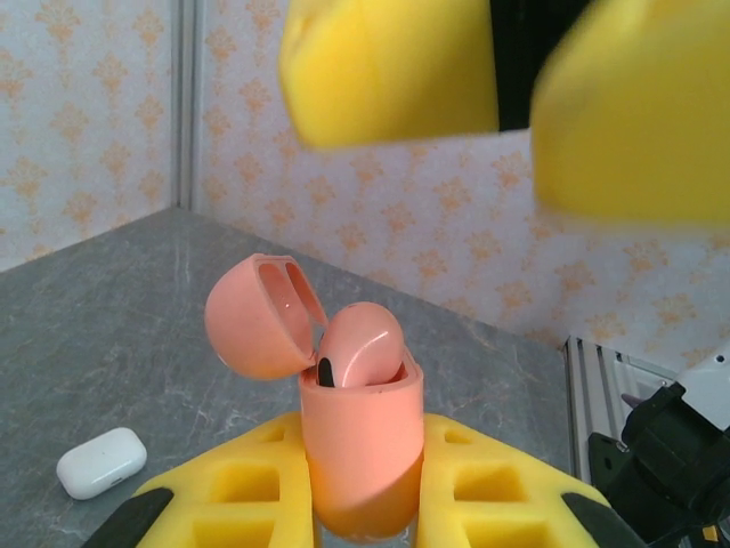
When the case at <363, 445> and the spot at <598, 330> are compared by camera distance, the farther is the spot at <598, 330>.
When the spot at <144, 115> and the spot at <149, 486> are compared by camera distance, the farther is the spot at <144, 115>.
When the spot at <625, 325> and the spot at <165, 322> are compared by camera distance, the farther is the spot at <625, 325>.
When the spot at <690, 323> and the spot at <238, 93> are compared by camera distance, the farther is the spot at <238, 93>.
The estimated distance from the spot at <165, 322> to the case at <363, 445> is 21in.
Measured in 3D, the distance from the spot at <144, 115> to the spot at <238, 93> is 6in.
